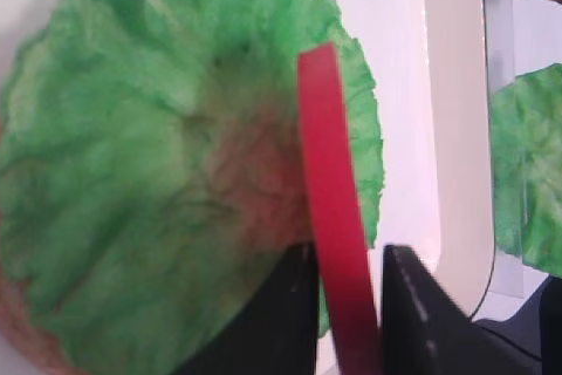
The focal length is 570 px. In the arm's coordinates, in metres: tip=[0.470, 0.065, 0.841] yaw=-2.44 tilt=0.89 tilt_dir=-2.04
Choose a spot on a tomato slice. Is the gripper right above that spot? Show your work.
Tomato slice: at (335, 232)
Spot straight below the gripper: (220, 235)
Error right in the picture ≈ -0.015 m, after correcting for the viewing angle (in raw pixels, the point is right of the landing spot)
Error up in the picture ≈ 0.011 m
Picture right, in the arm's axes = (cos(yaw), sin(yaw)) = (cos(-2.44), sin(-2.44)) = (-0.764, -0.645)
Picture up, in the arm's axes = (-sin(yaw), cos(yaw)) = (0.645, -0.764)
Move = error right × picture right + error up × picture up = -0.015 × (-0.764, -0.645) + 0.011 × (0.645, -0.764) = (0.019, 0.001) m
Target = tip + move = (0.470, 0.065) + (0.019, 0.001) = (0.489, 0.066) m
Distance to move = √(0.019² + 0.001²) = 0.019 m
Lined up (within 0.02 m)? 0.019 < 0.02, so yes
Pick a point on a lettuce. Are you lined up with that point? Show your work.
Lettuce: at (148, 174)
Spot straight below the gripper: (220, 235)
Error right in the picture ≈ -0.020 m
Error up in the picture ≈ 0.018 m
Picture right, in the arm's axes = (cos(yaw), sin(yaw)) = (cos(-2.44), sin(-2.44)) = (-0.764, -0.645)
Picture up, in the arm's axes = (-sin(yaw), cos(yaw)) = (0.645, -0.764)
Move = error right × picture right + error up × picture up = -0.020 × (-0.764, -0.645) + 0.018 × (0.645, -0.764) = (0.027, -0.001) m
Target = tip + move = (0.470, 0.065) + (0.027, -0.001) = (0.497, 0.064) m
Distance to move = √(0.027² + (-0.001)²) = 0.027 m
Lined up (within 0.02 m)? 0.027 ≥ 0.02, so no
